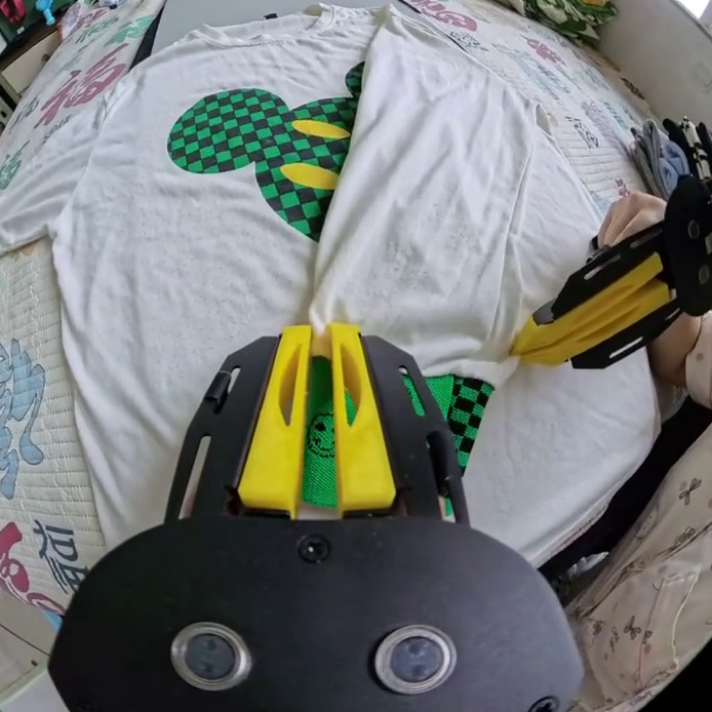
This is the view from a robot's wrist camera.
From the viewpoint of this photo, the spot at pixel <354, 116> is 26.8 cm away.
Along the camera's viewing axis, the spot at pixel <550, 436> is 26.1 cm out.
The camera's distance to the spot at pixel <199, 329> comes out to 22.8 cm.
From the viewpoint of this photo, the spot at pixel <120, 496> is 20.6 cm away.
The spot at pixel <64, 295> is at a depth of 21.2 cm.
